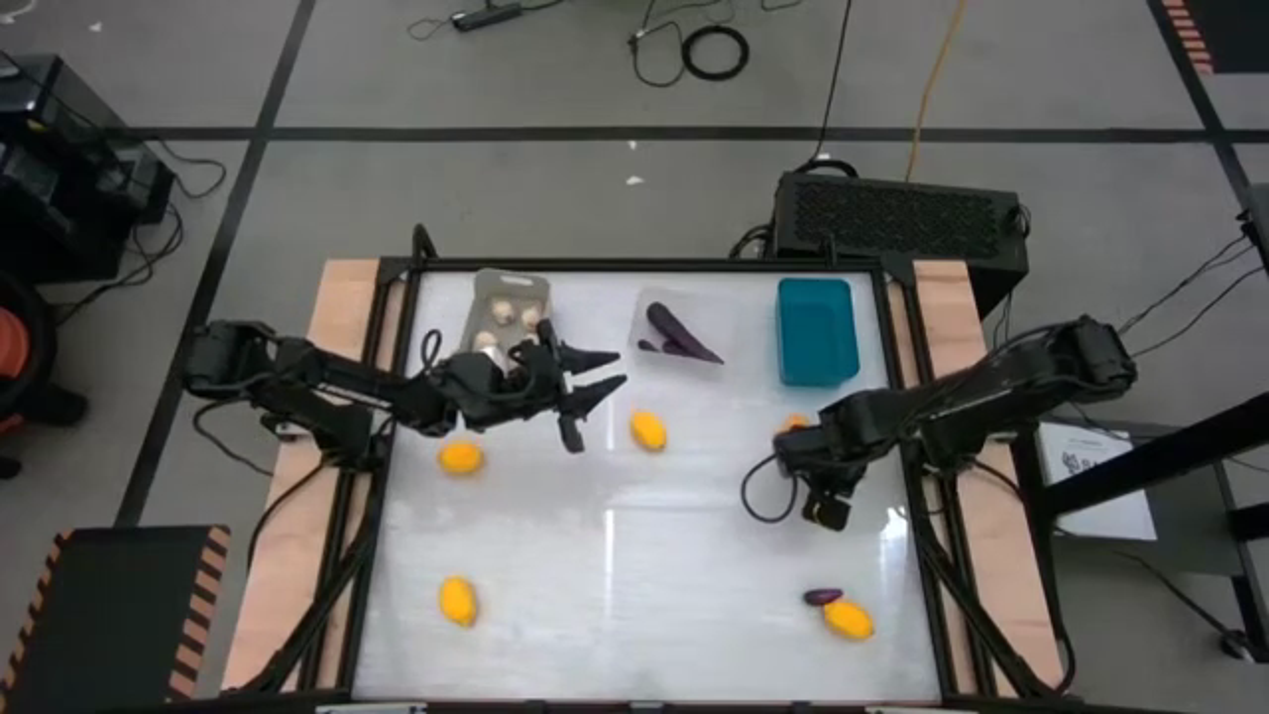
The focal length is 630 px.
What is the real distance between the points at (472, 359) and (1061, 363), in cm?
67.4
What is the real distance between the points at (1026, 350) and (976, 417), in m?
0.199
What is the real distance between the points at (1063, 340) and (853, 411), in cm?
24.0
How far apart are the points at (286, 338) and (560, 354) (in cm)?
32.0
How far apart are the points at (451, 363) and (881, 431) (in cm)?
51.0
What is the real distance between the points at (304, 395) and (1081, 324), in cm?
93.5
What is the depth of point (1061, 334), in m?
0.714
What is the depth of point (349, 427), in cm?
89.5
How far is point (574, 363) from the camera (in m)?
0.842
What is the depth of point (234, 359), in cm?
69.3
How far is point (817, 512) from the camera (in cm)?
87.4
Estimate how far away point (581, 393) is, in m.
0.801
